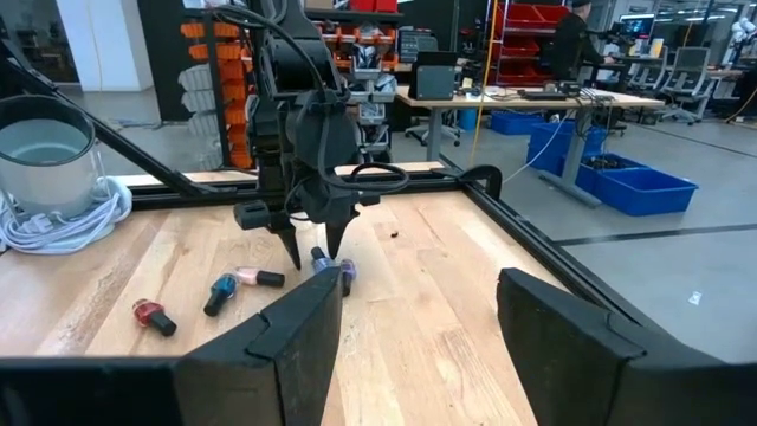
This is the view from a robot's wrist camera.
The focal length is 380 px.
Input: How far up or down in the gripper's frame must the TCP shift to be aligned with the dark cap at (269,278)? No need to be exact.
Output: Move the gripper 18 centimetres down.
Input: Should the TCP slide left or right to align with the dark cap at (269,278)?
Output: Left, no doubt.
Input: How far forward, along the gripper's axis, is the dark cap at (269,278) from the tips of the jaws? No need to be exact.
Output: About 31 centimetres along the axis.
